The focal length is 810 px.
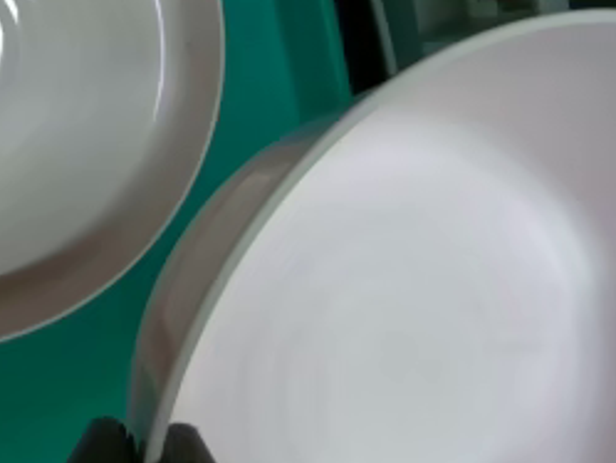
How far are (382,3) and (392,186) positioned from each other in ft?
0.467

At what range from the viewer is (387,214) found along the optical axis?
0.469 ft

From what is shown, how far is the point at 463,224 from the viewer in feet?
0.484

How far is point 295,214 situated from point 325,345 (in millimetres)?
24

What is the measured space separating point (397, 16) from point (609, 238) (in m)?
0.134

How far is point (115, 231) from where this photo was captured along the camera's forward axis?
0.261 meters

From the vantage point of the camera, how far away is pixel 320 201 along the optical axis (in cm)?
13.8

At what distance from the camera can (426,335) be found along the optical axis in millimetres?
150

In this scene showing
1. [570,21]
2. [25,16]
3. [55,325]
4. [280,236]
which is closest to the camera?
[570,21]

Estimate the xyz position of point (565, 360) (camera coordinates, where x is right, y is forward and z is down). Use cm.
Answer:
(4.5, 15.9, 2.3)

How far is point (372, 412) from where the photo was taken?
14.8 cm

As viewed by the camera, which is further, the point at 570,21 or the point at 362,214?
the point at 362,214

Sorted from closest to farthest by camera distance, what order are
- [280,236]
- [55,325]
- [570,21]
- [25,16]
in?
1. [570,21]
2. [280,236]
3. [25,16]
4. [55,325]

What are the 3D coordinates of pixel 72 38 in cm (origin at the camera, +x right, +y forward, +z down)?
(-7.7, 25.3, -6.4)

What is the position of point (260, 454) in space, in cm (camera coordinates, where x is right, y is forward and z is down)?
(-0.9, 14.1, 3.8)

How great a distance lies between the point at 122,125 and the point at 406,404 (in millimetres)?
153

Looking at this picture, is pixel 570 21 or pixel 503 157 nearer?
pixel 570 21

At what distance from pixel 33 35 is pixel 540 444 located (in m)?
0.186

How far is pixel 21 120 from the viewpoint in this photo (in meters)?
0.249

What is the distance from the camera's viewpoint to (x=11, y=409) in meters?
0.264

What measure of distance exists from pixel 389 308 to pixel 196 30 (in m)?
0.149

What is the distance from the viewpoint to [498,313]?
0.154m

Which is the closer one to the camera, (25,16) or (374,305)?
(374,305)
